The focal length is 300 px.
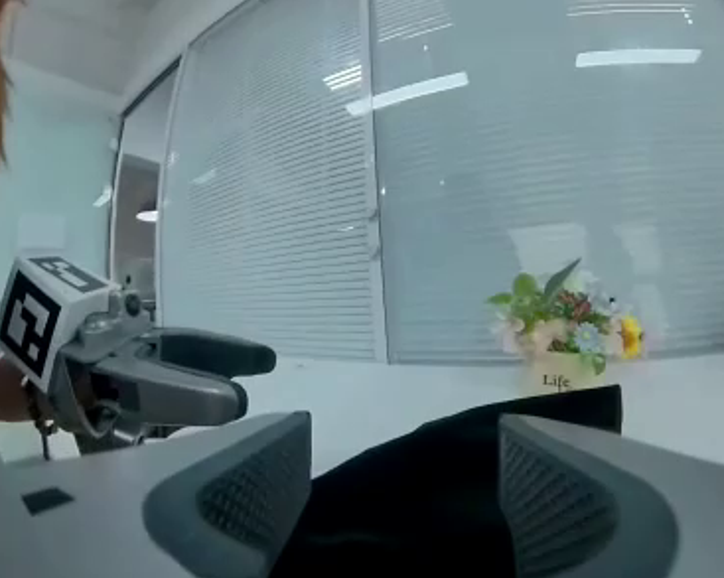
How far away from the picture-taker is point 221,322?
40.71 inches

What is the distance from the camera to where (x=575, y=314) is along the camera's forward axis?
1.123 ft

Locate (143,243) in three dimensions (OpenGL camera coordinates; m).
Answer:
(-1.456, 0.283, -1.778)

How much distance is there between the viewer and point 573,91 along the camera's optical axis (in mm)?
487

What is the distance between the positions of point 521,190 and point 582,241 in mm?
170

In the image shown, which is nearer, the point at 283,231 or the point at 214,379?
the point at 214,379

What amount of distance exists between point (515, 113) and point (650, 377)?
0.609 m

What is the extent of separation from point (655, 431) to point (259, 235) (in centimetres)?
102.2

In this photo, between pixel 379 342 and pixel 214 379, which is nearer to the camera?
pixel 214 379

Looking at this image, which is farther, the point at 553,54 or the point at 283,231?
the point at 283,231

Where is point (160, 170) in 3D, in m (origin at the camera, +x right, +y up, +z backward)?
(-0.988, 0.555, -1.275)

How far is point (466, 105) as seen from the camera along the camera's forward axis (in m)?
0.610

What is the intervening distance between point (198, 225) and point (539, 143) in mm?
1184

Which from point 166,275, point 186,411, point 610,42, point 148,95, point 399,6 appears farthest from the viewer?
point 148,95

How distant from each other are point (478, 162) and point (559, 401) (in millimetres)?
549

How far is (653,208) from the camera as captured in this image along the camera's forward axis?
1.396ft

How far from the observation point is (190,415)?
15.9 cm

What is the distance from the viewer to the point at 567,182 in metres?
0.515

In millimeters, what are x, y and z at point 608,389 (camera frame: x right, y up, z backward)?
(229, -99, -220)

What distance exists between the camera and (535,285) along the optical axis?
0.400m

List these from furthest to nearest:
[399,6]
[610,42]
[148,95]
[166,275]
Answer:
[148,95] → [166,275] → [399,6] → [610,42]

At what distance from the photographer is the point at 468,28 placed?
592 mm

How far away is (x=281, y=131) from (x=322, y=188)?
0.966ft
